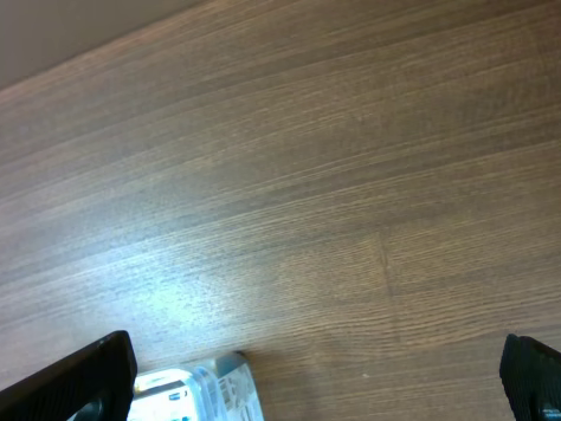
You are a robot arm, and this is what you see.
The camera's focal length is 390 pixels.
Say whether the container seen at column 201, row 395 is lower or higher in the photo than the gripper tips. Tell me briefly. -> In the photo, the container seen at column 201, row 395 appears lower than the gripper tips.
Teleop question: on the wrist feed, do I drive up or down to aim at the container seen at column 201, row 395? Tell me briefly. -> Down, in its own frame.
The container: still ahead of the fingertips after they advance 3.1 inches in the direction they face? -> Yes
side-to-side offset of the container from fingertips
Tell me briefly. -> Probably 3.6 inches left.
